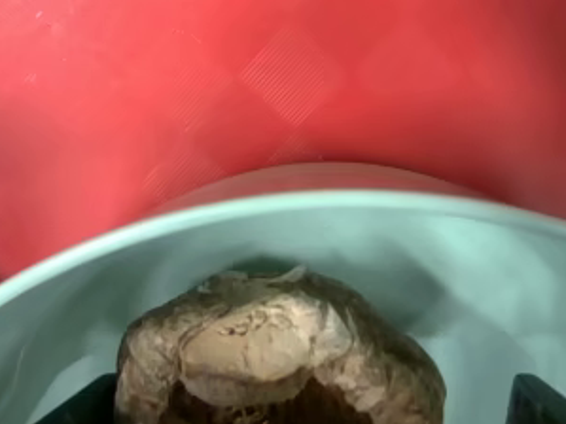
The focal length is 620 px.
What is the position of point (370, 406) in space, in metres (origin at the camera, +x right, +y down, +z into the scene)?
(0.012, 0.026, 0.082)

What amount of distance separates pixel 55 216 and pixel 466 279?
70mm

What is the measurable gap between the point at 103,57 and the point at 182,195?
0.025 metres

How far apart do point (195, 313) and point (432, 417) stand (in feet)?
0.114

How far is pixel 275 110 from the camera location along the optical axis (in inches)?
3.81

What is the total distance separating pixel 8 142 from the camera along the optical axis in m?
0.100

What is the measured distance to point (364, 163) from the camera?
0.327 feet

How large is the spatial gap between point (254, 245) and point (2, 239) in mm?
43

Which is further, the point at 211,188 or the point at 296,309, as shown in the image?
the point at 211,188

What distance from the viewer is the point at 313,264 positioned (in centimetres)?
10.1

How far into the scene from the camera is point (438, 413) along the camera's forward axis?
8.3cm

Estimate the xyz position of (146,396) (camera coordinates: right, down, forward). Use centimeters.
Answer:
(-1.8, 2.4, 8.3)

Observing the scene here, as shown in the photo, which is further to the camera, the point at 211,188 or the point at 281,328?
the point at 211,188

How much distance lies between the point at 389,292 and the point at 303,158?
1.08 inches

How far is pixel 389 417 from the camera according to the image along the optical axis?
0.082 metres

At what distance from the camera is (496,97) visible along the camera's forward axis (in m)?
0.094

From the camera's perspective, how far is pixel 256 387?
8.1 centimetres

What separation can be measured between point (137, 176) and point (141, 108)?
0.037 feet

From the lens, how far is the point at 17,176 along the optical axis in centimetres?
10.2

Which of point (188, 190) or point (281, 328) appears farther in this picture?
point (188, 190)

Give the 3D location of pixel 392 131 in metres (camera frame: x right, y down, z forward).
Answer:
(0.018, -0.013, 0.097)
